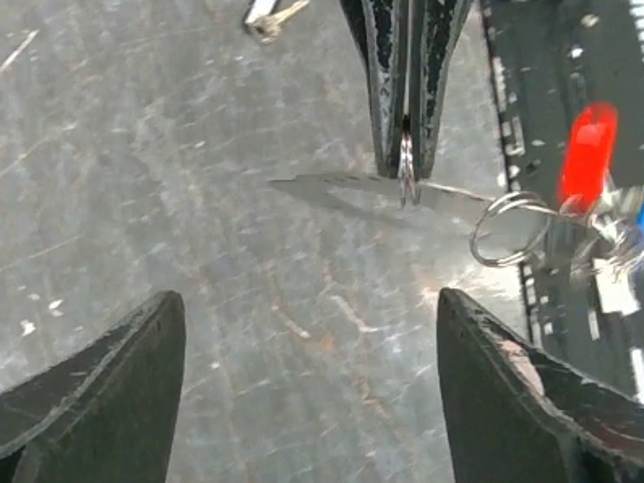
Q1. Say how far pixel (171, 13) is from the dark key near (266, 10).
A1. About 0.081 m.

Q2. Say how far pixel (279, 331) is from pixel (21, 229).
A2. About 0.214 m.

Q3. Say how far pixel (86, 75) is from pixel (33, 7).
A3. About 0.090 m.

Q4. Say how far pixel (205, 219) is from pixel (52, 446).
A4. About 0.445 m.

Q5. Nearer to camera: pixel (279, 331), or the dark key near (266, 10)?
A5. Pixel (279, 331).

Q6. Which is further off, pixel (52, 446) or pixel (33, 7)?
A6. Pixel (33, 7).

